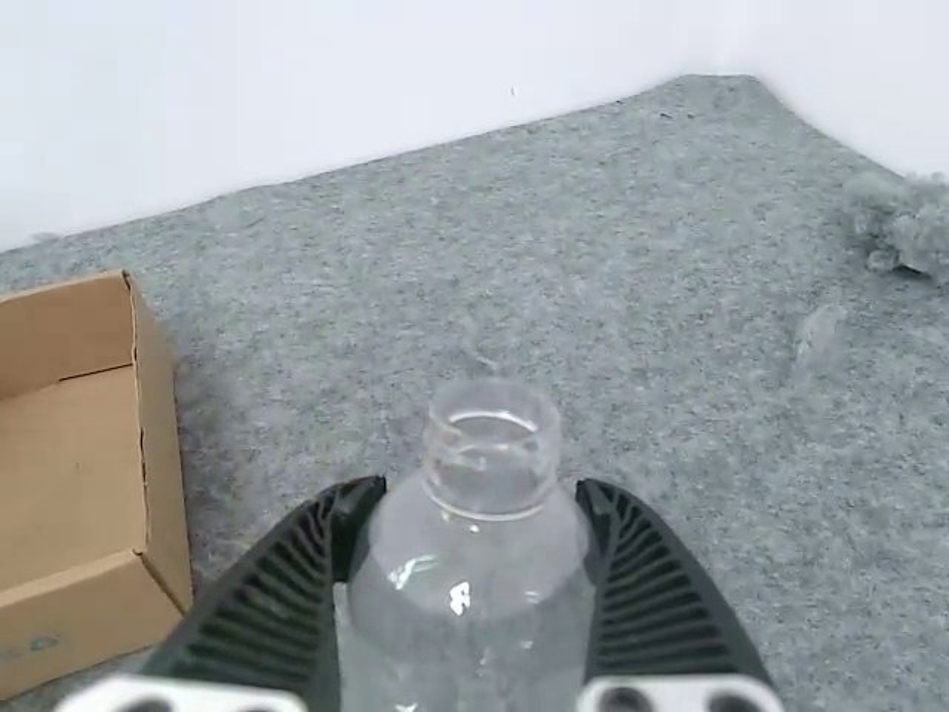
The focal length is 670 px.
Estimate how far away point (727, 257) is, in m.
0.410
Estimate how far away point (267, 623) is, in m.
0.088
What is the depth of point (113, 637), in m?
0.228
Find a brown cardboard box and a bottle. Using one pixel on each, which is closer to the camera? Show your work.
Brown cardboard box: pixel (94, 540), depth ≈ 27.0 cm
Bottle: pixel (469, 592), depth ≈ 10.8 cm
Compare the depths: 10.8 < 27.0
Closer to the camera: bottle
